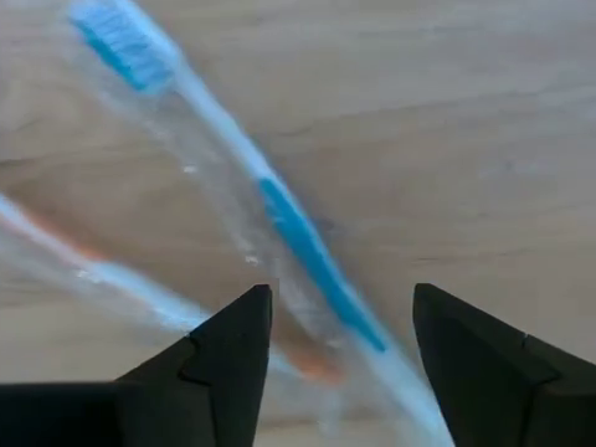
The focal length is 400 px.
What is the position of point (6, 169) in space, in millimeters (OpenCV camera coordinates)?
(-98, -18, 135)

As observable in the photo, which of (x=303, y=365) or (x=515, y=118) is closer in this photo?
(x=515, y=118)

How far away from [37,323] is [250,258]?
83mm

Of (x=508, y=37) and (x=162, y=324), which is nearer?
(x=508, y=37)

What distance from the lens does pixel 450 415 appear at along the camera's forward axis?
0.084 metres

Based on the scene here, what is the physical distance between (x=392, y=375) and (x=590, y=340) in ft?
0.203

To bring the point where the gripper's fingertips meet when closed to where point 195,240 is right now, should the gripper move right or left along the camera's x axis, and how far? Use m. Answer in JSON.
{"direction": "left", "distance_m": 0.045}

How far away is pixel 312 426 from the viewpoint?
13.9 centimetres

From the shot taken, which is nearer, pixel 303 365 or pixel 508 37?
pixel 508 37

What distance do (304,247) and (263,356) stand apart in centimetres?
4.2

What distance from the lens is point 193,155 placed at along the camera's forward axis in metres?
0.127

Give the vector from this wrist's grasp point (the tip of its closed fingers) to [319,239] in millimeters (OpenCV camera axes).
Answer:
(-4, -15, 17)

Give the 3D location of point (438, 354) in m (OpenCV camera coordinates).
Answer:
(0.031, 0.029, 0.089)

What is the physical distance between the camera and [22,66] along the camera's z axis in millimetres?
129

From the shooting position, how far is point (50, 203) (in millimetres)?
136

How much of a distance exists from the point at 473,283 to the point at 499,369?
62mm

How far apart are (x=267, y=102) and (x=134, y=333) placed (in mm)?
91

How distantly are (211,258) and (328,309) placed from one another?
42 mm

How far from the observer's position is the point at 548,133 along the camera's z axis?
0.114 metres

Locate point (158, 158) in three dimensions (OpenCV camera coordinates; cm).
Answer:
(-4.5, -2.1, 12.9)

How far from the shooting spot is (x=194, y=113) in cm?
12.5

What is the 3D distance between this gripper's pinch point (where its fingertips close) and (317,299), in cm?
2.2

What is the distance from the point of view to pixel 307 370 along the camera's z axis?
13.5 centimetres

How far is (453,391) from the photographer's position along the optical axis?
8.2 cm

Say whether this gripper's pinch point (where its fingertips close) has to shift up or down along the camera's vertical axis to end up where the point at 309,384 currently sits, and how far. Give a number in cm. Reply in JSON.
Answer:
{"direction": "down", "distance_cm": 3.5}
